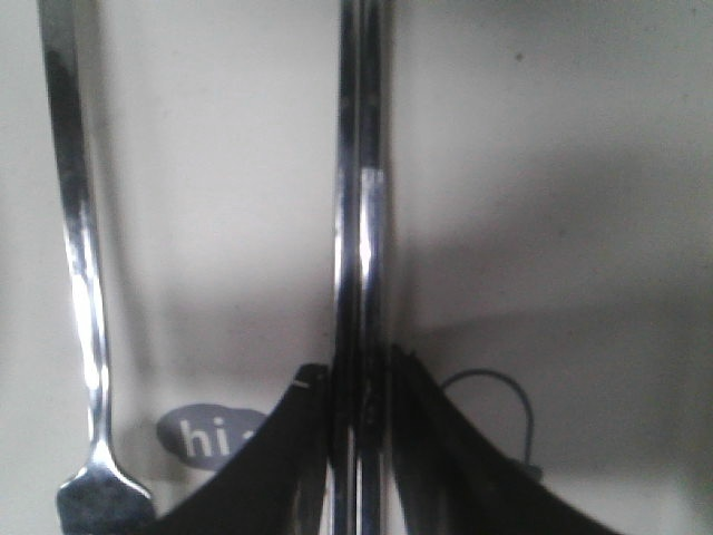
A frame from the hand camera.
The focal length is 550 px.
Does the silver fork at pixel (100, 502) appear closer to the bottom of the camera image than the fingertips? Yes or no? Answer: Yes.
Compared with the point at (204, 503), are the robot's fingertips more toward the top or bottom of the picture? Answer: Top.
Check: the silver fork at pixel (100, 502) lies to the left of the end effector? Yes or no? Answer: Yes.
